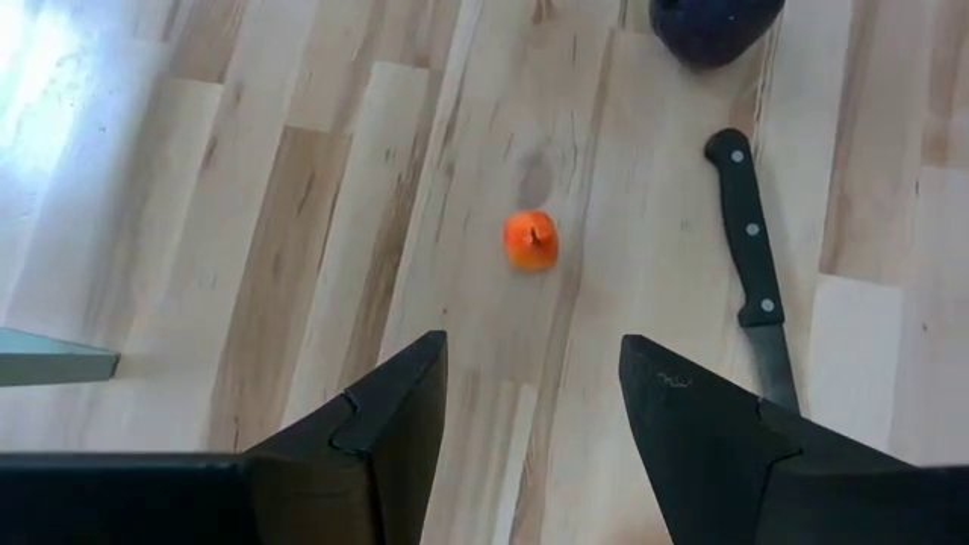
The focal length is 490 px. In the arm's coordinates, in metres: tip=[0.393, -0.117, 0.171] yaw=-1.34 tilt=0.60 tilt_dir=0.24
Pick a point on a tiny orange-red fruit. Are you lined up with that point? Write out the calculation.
Tiny orange-red fruit: at (530, 232)
Going straight down, the gripper lands at: (511, 385)
Error right in the image ≈ 0.009 m
Error up in the image ≈ 0.073 m
Image right, in the arm's axes = (cos(yaw), sin(yaw)) = (cos(-1.34), sin(-1.34)) = (0.229, -0.973)
Image up, in the arm's axes = (-sin(yaw), cos(yaw)) = (0.973, 0.229)
Move = error right × image right + error up × image up = 0.009 × (0.229, -0.973) + 0.073 × (0.973, 0.229) = (0.073, 0.008) m
New position = tip + move = (0.393, -0.117) + (0.073, 0.008) = (0.466, -0.109) m
Length of the move = √(0.073² + 0.008²) = 0.073 m
Lined up (within 0.02 m)? 0.073 ≥ 0.02, so no
